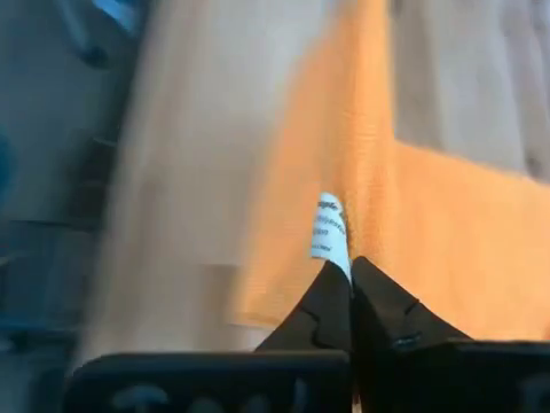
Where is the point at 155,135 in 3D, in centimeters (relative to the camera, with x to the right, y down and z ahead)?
(-7.8, -4.6, 25.0)

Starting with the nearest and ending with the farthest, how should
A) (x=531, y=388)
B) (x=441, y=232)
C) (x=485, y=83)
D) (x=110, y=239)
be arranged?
(x=531, y=388) → (x=110, y=239) → (x=441, y=232) → (x=485, y=83)

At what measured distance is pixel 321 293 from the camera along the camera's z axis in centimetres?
7.9

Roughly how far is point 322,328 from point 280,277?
6.95 inches

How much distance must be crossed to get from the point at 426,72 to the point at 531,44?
166 millimetres

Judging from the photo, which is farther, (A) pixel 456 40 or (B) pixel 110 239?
(A) pixel 456 40

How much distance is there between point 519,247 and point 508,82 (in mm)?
179

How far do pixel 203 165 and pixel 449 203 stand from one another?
0.193 meters

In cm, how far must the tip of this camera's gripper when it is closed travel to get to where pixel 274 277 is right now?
13.4

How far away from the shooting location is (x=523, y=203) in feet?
1.005

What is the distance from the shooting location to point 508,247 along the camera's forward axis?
0.943 ft

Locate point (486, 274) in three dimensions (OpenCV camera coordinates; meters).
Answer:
(0.163, 0.053, 0.273)

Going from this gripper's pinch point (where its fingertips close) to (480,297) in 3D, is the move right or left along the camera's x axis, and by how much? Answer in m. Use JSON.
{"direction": "right", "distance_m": 0.135}

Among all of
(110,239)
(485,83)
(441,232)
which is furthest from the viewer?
(485,83)

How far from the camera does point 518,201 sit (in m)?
0.306

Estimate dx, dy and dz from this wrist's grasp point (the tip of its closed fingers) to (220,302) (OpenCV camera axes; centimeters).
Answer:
(-5.1, 3.8, 11.7)

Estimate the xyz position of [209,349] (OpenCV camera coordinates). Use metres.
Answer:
(-0.037, 0.082, 0.214)

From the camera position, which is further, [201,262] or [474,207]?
[474,207]

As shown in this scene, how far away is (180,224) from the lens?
0.770ft

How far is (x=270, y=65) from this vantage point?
29.2cm

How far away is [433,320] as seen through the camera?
6.6 cm

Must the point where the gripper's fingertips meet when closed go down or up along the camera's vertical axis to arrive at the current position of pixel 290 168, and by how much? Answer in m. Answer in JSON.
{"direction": "up", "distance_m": 0.046}

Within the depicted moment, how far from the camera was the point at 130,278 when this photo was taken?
217 mm

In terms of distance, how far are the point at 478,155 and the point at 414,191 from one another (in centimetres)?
8.5

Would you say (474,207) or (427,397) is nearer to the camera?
(427,397)

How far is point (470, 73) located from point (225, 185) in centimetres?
27.1

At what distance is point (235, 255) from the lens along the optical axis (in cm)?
23.7
